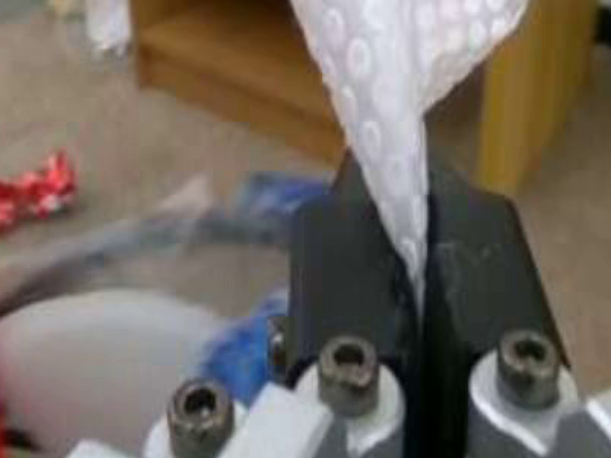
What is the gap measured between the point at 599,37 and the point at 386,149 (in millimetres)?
1237

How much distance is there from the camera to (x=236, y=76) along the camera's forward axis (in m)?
1.040

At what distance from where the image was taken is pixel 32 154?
3.466 ft

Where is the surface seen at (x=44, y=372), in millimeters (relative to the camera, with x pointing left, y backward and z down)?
(70, -202, 28)

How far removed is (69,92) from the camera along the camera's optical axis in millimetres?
1183

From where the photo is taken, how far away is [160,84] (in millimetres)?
1157

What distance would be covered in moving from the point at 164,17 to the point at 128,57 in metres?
0.141

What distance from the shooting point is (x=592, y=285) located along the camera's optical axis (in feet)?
2.698

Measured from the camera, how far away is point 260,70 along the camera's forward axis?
1036mm

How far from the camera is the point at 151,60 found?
1136 mm

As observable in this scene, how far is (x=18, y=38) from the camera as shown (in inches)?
52.75

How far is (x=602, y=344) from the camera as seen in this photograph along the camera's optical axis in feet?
2.492

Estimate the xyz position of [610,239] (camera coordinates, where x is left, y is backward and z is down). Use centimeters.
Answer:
(-36.3, -87.5, 0.8)

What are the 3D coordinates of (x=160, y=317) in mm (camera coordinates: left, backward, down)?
(38, -199, 17)
